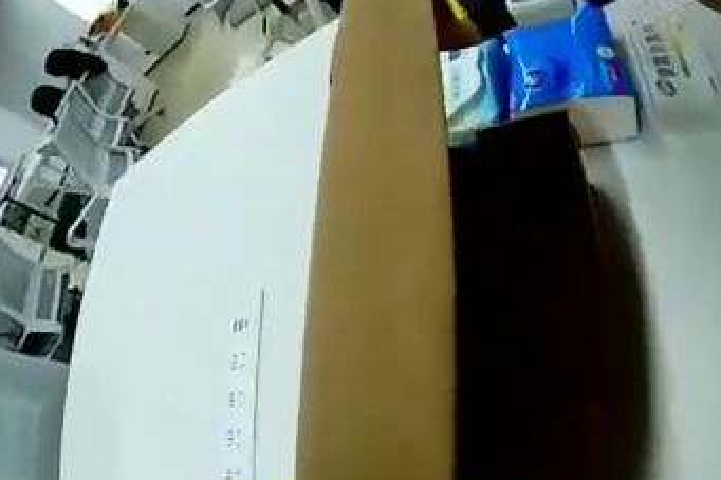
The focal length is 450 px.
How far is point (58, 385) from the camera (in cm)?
82.1
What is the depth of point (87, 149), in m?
1.817
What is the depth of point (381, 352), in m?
0.116
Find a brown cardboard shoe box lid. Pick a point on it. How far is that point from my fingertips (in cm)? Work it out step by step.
Where the fingertips would meet: at (354, 478), depth ≈ 12.4 cm
Brown cardboard shoe box lid: at (379, 352), depth ≈ 11.6 cm
Ahead = object depth - fingertip depth = 11.6 - 12.4 = -0.8 cm
Right of the fingertips ≈ 0.7 cm
Down from the fingertips ≈ -3.8 cm
Straight-line distance = sqrt(ahead^2 + right^2 + down^2) = sqrt((-0.8)^2 + 0.7^2 + (-3.8)^2) = 3.9 cm
